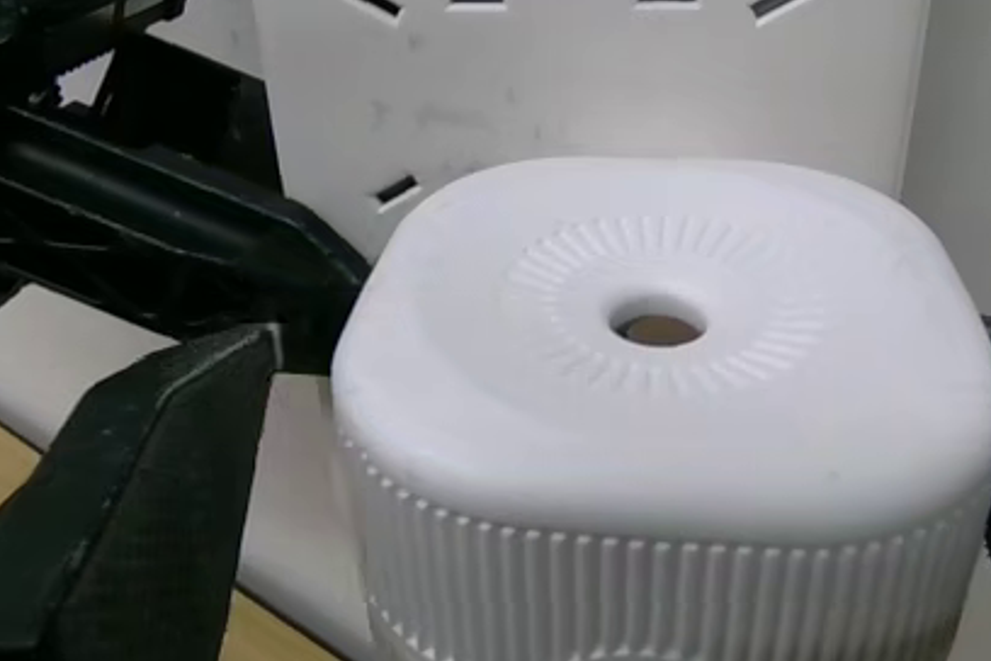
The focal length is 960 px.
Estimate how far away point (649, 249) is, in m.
0.097
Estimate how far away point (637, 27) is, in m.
0.107
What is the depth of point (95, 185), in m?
0.127
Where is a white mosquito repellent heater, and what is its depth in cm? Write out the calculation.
Pixel: (666, 448)
Opposite edges: (345, 487), (989, 503)
Apparent size = √((989 - 345)² + (503 - 487)²) = 644 px
Real size ≈ 5.2 cm
Distance = focal length × real size / apparent size = 960 × 5.2 / 644 = 7.8 cm
